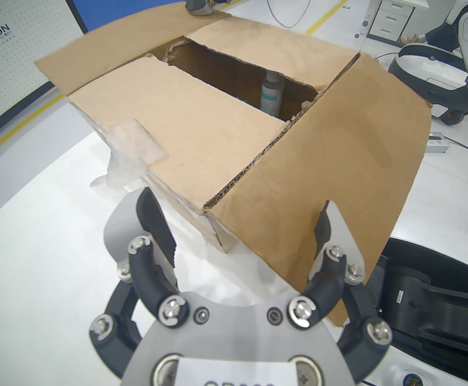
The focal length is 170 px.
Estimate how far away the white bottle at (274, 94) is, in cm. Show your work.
True size ≈ 3.8 cm
Opposite edges: (261, 92), (282, 96)
Size in the image = √((282 - 261)² + (96 - 92)²) = 21 px
Depth = focal length × true size / size in the image = 170 × 3.8 / 21 = 30.8 cm
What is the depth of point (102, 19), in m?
1.619
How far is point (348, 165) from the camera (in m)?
0.159
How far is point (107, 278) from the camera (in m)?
0.247
